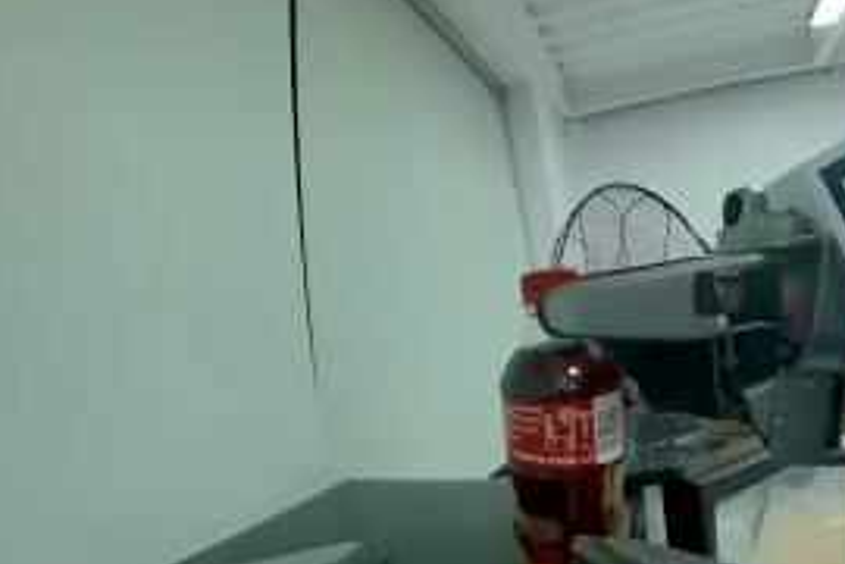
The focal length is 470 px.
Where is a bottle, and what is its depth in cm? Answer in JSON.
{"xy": [561, 390], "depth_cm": 19.6}
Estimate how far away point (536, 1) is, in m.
2.308
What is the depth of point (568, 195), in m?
3.034
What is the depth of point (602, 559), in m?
0.090
